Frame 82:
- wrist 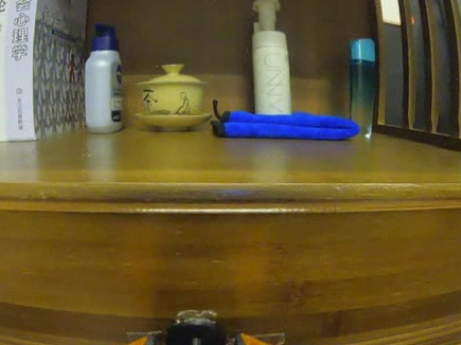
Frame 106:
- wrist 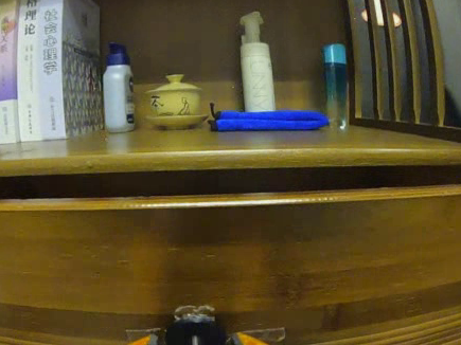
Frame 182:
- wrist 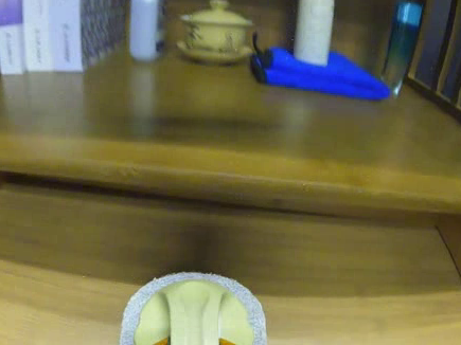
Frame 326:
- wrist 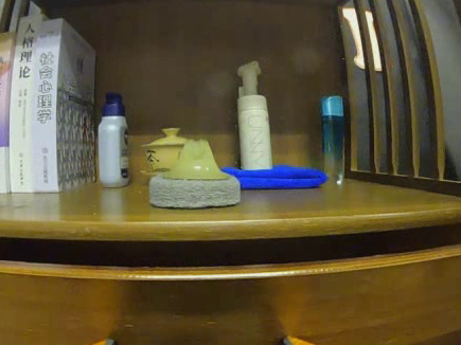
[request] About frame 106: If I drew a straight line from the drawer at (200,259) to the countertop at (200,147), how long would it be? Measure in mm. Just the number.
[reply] 129
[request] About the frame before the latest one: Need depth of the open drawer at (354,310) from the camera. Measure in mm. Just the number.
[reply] 242
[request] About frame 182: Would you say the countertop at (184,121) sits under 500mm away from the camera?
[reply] Yes.
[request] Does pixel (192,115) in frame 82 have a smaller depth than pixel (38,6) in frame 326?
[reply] Yes.
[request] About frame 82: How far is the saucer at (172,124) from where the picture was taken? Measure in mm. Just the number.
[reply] 362
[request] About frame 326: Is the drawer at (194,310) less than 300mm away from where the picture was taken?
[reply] Yes.
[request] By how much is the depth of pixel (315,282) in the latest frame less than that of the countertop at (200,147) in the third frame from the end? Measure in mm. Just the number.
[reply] 101
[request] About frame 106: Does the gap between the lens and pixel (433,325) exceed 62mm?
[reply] Yes.
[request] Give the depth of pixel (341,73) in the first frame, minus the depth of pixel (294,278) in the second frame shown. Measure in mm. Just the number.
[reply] 351
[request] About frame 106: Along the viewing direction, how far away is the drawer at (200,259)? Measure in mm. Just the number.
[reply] 133
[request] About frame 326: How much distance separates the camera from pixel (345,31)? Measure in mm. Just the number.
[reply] 548
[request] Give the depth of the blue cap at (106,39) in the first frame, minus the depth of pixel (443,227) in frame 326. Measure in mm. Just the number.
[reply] 98
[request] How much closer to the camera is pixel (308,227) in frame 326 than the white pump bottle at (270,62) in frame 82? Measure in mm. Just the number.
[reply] 179
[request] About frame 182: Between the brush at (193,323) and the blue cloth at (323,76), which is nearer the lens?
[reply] brush
